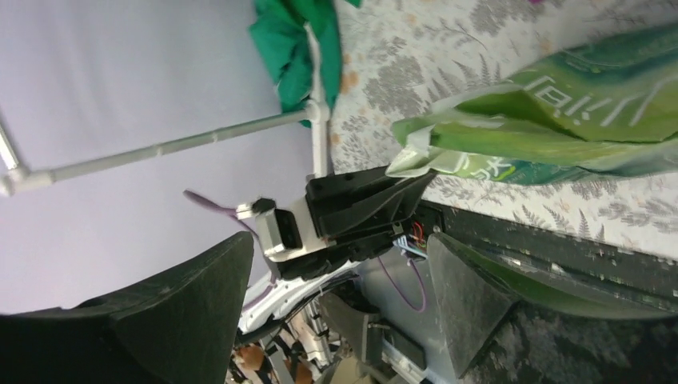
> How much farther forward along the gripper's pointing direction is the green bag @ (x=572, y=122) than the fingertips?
6.8 centimetres
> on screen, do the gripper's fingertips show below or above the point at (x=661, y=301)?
above
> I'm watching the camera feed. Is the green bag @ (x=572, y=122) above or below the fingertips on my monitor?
above
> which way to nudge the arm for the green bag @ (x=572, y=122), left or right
right
